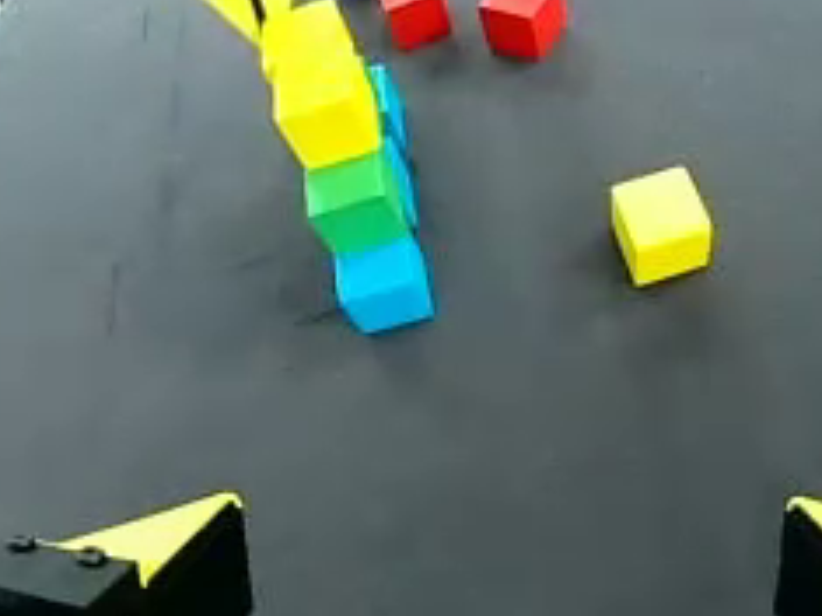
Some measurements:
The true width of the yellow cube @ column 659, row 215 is 0.035 meters.
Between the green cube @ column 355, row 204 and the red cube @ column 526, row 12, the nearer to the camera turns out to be the green cube.
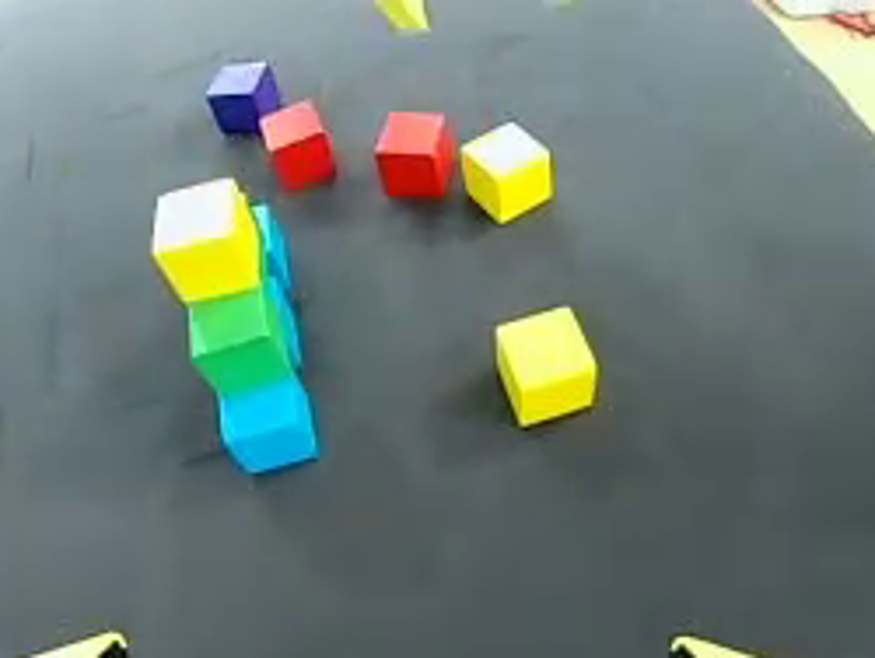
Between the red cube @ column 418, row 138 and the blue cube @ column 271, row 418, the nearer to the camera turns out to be the blue cube.
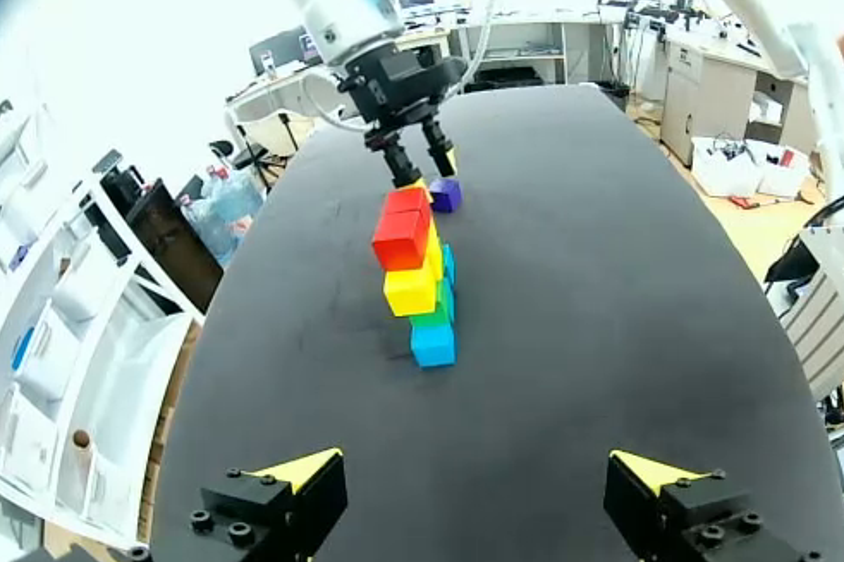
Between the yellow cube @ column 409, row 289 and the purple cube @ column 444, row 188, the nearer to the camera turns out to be the yellow cube.
